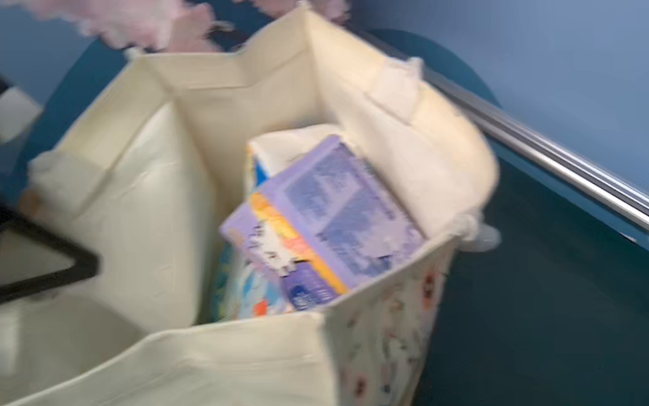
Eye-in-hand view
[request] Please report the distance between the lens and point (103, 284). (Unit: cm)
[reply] 36.0
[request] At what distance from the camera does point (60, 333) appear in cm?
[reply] 31.8
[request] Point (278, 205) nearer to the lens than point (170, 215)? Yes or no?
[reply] Yes.
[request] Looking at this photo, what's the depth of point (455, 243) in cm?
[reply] 25.2
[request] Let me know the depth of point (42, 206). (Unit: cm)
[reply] 33.2
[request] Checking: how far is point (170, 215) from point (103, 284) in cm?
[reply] 6.7
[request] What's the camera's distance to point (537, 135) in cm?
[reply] 58.9
